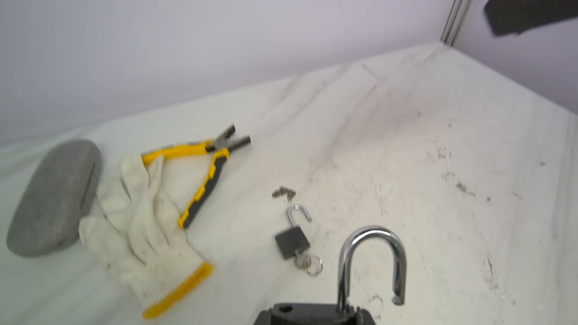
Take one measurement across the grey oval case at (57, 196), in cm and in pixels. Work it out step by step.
Real span ≈ 15.6 cm
Opposite edges: (33, 256), (82, 139)
Span in pixels = √((82 - 33)² + (256 - 139)²) = 127 px
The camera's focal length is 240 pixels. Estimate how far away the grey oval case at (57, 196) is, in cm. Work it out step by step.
Distance from the camera = focal length × real span / span in pixels = 240 × 15.6 / 127 = 29.5 cm
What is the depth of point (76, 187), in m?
0.291
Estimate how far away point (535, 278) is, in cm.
27.1
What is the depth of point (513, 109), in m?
0.473
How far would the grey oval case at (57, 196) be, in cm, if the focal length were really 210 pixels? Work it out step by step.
Distance from the camera = focal length × real span / span in pixels = 210 × 15.6 / 127 = 25.8 cm
